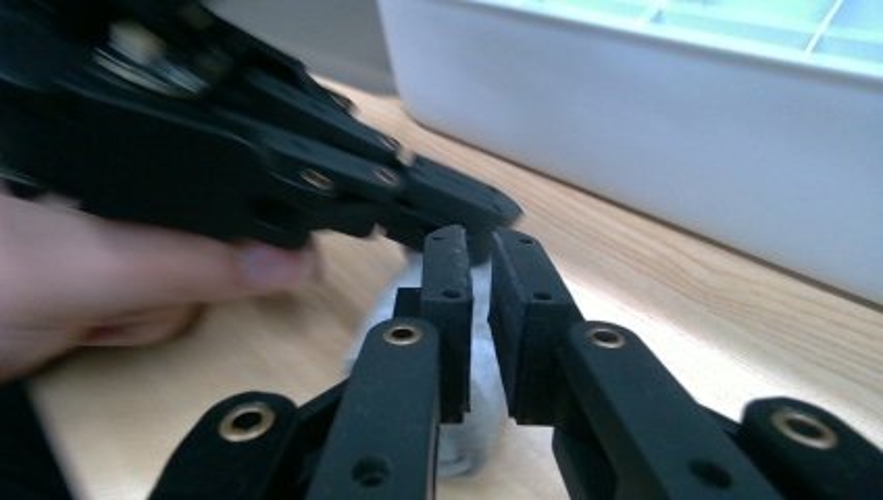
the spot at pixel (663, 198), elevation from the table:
15 mm
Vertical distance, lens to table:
145 mm
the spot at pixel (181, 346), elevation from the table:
0 mm
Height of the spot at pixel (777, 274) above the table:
0 mm
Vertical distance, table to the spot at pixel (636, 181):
18 mm
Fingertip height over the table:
56 mm
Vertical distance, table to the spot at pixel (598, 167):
18 mm
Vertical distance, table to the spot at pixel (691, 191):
23 mm
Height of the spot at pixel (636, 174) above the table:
22 mm
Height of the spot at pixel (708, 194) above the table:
24 mm
